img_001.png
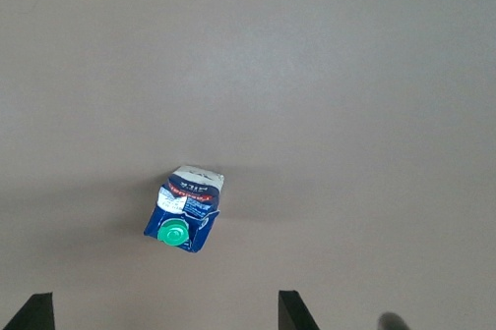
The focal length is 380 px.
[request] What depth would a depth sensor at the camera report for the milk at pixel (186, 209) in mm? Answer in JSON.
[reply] {"result_mm": 431}
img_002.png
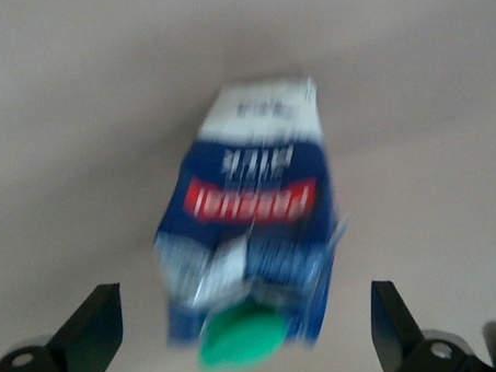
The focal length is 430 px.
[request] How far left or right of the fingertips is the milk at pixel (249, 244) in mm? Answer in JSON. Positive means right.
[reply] {"right_mm": 2}
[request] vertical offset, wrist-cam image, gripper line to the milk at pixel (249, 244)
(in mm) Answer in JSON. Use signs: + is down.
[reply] {"down_mm": -22}
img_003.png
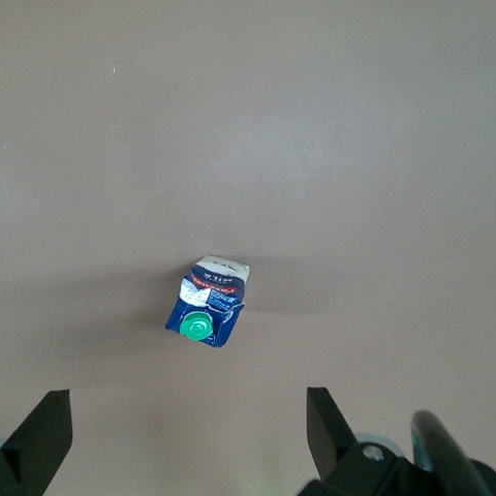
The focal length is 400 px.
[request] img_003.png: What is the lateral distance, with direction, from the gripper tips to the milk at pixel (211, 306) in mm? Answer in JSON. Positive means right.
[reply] {"right_mm": 9}
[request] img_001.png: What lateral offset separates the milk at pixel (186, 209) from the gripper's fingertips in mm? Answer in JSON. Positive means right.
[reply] {"right_mm": 8}
